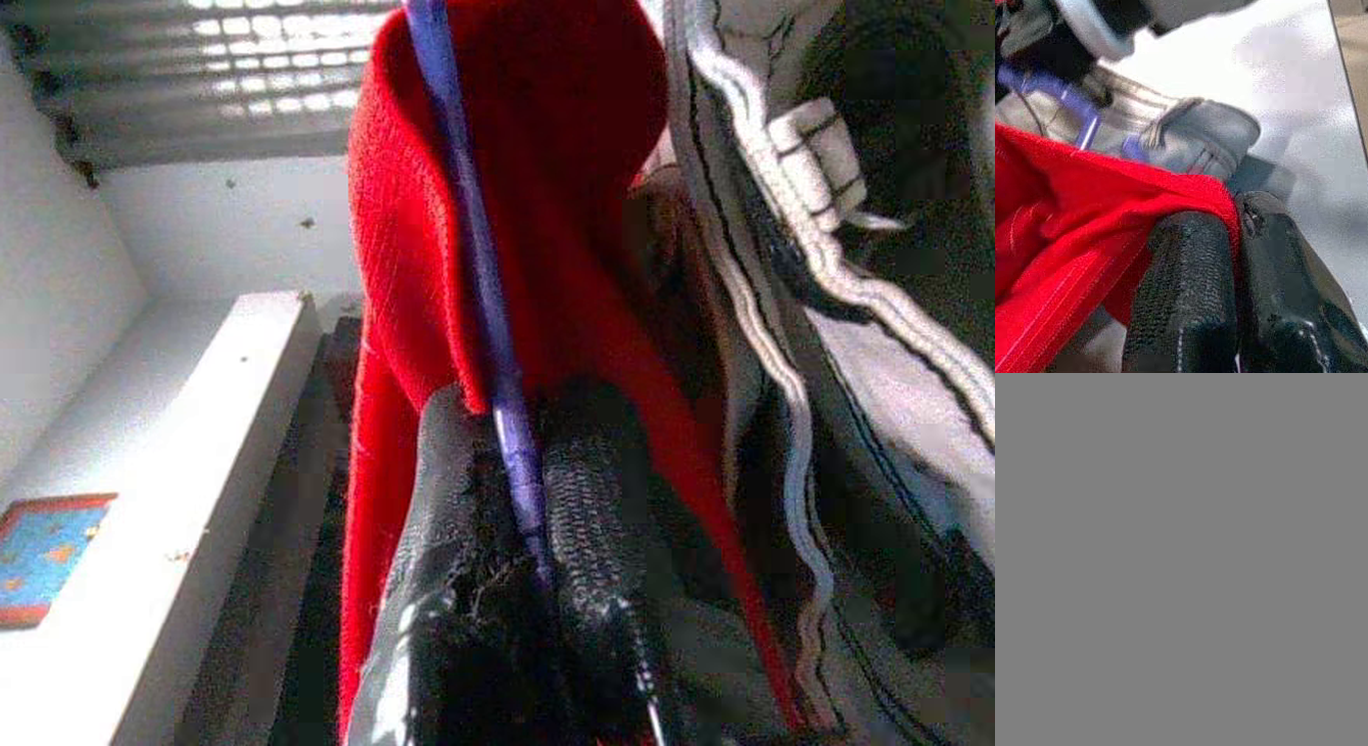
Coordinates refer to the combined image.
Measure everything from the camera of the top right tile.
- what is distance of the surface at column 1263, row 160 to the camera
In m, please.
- 0.25 metres.
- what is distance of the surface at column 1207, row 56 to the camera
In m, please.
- 0.33 metres.
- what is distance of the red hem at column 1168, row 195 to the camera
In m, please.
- 0.09 metres.
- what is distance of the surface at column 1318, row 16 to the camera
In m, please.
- 0.30 metres.
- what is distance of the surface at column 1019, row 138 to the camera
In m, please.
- 0.12 metres.
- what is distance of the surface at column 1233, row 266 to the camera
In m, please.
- 0.08 metres.
